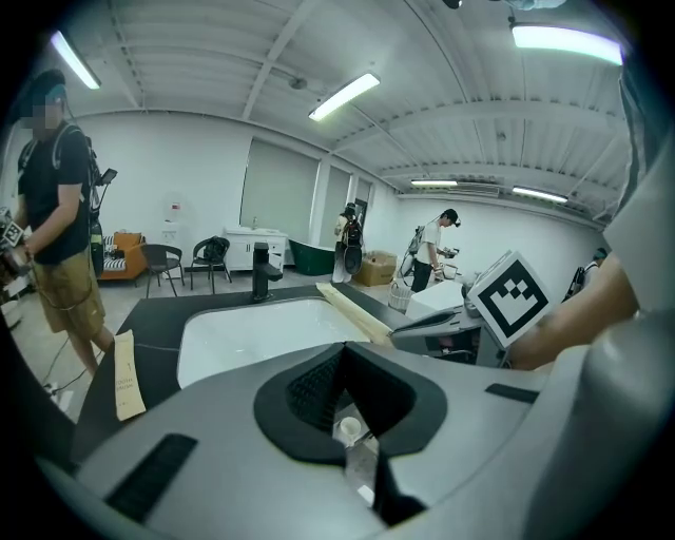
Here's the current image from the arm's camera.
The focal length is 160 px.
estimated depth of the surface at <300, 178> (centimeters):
313.5
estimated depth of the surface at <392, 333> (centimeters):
21.0
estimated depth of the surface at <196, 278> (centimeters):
200.8
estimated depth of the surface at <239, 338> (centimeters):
34.8
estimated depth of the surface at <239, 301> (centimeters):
46.5
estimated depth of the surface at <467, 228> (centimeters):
367.1
